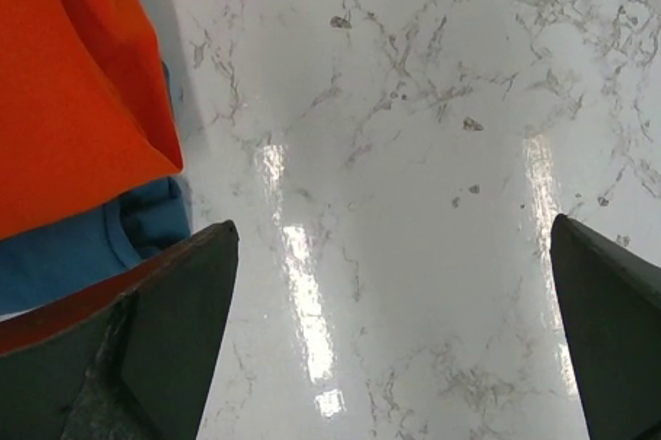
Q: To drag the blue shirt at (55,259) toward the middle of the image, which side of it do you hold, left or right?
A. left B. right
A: B.
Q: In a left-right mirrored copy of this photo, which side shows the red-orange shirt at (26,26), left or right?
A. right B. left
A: A.
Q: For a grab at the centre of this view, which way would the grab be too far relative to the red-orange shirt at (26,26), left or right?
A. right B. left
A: A.
